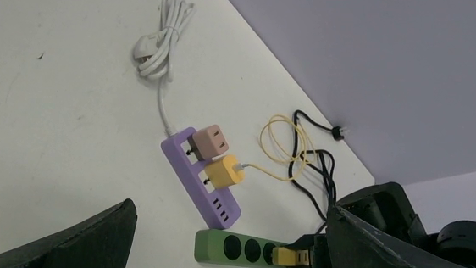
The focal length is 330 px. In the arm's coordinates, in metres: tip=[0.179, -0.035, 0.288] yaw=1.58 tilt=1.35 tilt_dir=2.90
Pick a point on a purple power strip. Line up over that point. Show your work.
Purple power strip: pixel (219, 209)
Spot straight below the gripper: (26, 253)
Error right in the picture ≈ 0.230 m
Error up in the picture ≈ 0.086 m
Picture right, in the arm's axes = (cos(yaw), sin(yaw)) = (cos(1.58), sin(1.58)) = (-0.009, 1.000)
Picture up, in the arm's axes = (-sin(yaw), cos(yaw)) = (-1.000, -0.009)
Move = error right * picture right + error up * picture up = 0.230 * (-0.009, 1.000) + 0.086 * (-1.000, -0.009) = (-0.088, 0.229) m
Target = tip + move = (0.179, -0.035) + (-0.088, 0.229) = (0.091, 0.194) m
Length of the move = sqrt((-0.088)^2 + 0.229^2) = 0.245 m
Lined up already (within 0.02 m)? 0.245 >= 0.02, so no
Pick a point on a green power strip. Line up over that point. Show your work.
Green power strip: pixel (219, 247)
Spot straight below the gripper: (26, 253)
Error right in the picture ≈ 0.233 m
Error up in the picture ≈ 0.030 m
Picture right, in the arm's axes = (cos(yaw), sin(yaw)) = (cos(1.58), sin(1.58)) = (-0.009, 1.000)
Picture up, in the arm's axes = (-sin(yaw), cos(yaw)) = (-1.000, -0.009)
Move = error right * picture right + error up * picture up = 0.233 * (-0.009, 1.000) + 0.030 * (-1.000, -0.009) = (-0.032, 0.233) m
Target = tip + move = (0.179, -0.035) + (-0.032, 0.233) = (0.147, 0.198) m
Length of the move = sqrt((-0.032)^2 + 0.233^2) = 0.235 m
Lined up already (within 0.02 m)? 0.235 >= 0.02, so no
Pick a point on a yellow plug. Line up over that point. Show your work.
Yellow plug: pixel (224, 172)
Spot straight below the gripper: (26, 253)
Error right in the picture ≈ 0.202 m
Error up in the picture ≈ 0.127 m
Picture right, in the arm's axes = (cos(yaw), sin(yaw)) = (cos(1.58), sin(1.58)) = (-0.009, 1.000)
Picture up, in the arm's axes = (-sin(yaw), cos(yaw)) = (-1.000, -0.009)
Move = error right * picture right + error up * picture up = 0.202 * (-0.009, 1.000) + 0.127 * (-1.000, -0.009) = (-0.129, 0.201) m
Target = tip + move = (0.179, -0.035) + (-0.129, 0.201) = (0.050, 0.166) m
Length of the move = sqrt((-0.129)^2 + 0.201^2) = 0.239 m
Lined up already (within 0.02 m)? 0.239 >= 0.02, so no
